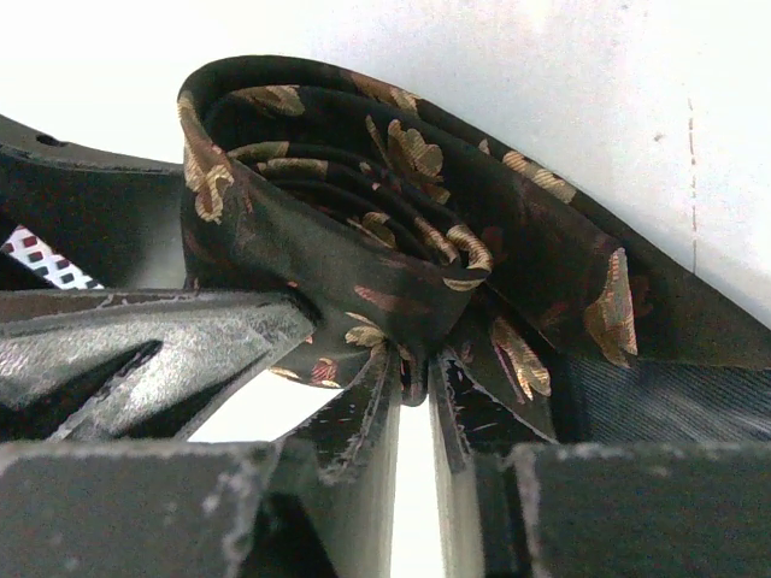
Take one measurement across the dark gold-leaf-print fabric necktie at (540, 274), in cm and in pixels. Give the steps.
Physical span ≈ 12.6 cm
Opposite edges: (187, 194), (760, 324)
Apparent span = sqrt((760 - 187)^2 + (324 - 194)^2) = 588 px
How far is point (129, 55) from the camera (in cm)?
25.5
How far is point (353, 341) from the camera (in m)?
0.126
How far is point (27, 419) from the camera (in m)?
0.117
